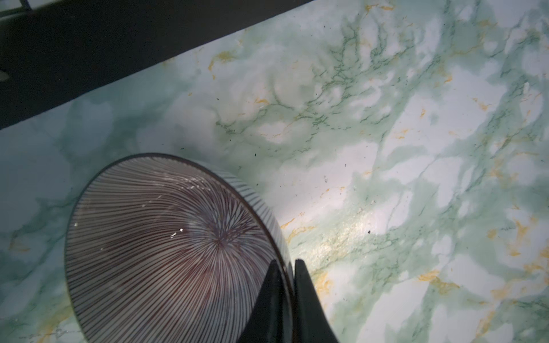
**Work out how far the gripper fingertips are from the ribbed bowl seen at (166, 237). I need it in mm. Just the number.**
88

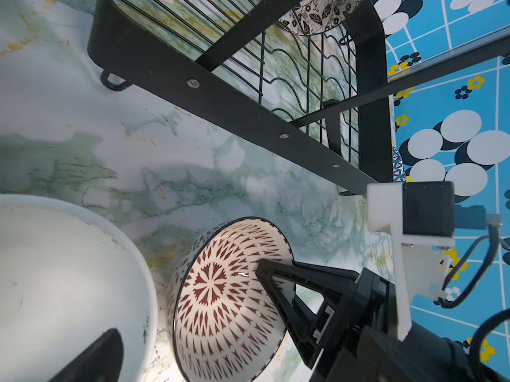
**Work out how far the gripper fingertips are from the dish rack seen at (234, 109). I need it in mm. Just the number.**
150

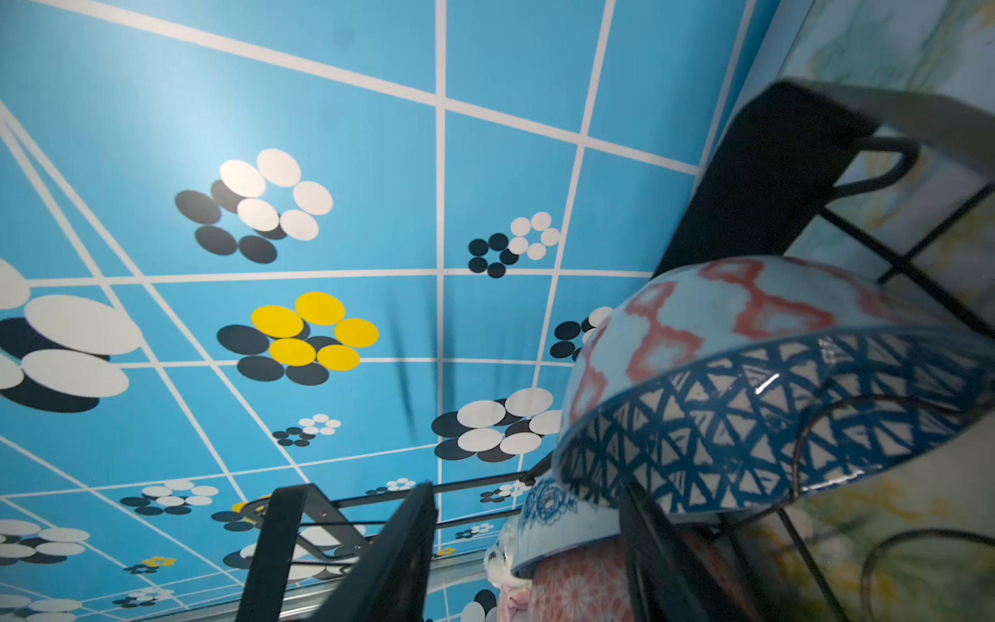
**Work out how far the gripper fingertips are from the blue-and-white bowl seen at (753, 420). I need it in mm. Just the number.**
111

